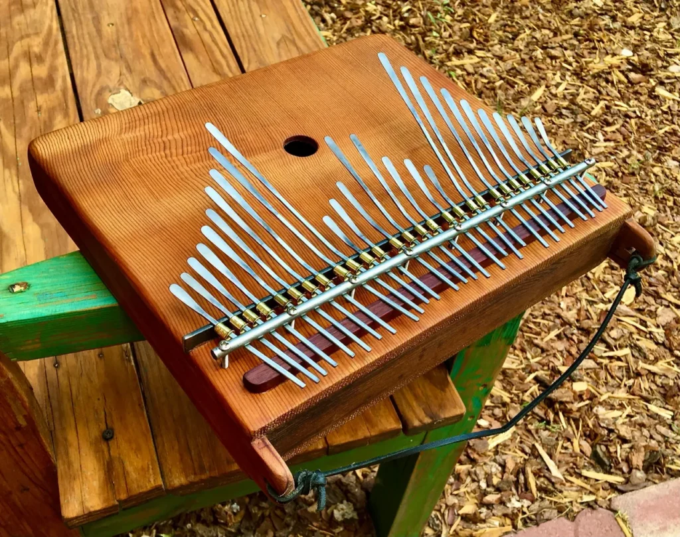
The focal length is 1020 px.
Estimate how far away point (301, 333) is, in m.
0.655
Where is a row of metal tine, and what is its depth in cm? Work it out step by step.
Location: (391, 240)
Edge pixels: (187, 305), (558, 154)
Span in the image = √((558 - 187)² + (305 - 154)²) = 401 px
Physical span ≈ 28.0 cm
Depth = focal length · physical span / span in the image = 1020 · 28.0 / 401 = 71.2 cm
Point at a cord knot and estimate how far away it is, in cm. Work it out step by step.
Location: (305, 487)
Edge pixels: (269, 494), (325, 484)
Span in the image = √((325 - 269)² + (494 - 484)²) = 57 px
Physical span ≈ 3.7 cm
Depth = focal length · physical span / span in the image = 1020 · 3.7 / 57 = 66.2 cm
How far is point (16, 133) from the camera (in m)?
0.974
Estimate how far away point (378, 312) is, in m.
0.669
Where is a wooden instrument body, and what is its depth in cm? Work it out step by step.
Location: (168, 203)
Edge pixels: (33, 170), (584, 273)
Span in the image = √((584 - 33)² + (273 - 170)²) = 561 px
Physical span ≈ 40.3 cm
Depth = focal length · physical span / span in the image = 1020 · 40.3 / 561 = 73.3 cm
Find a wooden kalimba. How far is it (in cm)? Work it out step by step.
Location: (319, 231)
Edge pixels: (82, 245), (629, 212)
Span in the image = √((629 - 82)² + (245 - 212)²) = 548 px
Physical span ≈ 38.7 cm
Depth = focal length · physical span / span in the image = 1020 · 38.7 / 548 = 72.0 cm
